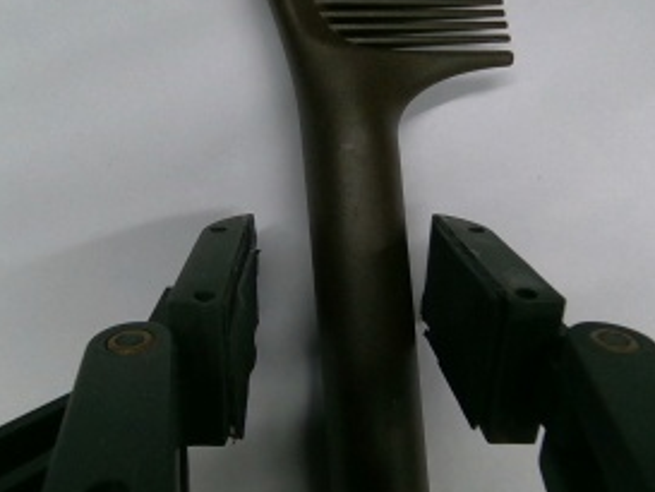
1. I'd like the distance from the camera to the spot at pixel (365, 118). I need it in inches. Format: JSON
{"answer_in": 3.5}
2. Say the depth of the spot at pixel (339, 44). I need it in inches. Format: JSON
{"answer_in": 3.6}
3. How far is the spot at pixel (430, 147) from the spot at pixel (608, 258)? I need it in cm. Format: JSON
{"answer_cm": 4.7}
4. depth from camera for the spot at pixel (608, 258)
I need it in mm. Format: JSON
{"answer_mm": 118}
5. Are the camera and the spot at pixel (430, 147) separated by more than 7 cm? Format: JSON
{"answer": true}
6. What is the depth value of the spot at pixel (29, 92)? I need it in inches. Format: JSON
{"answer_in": 4.1}
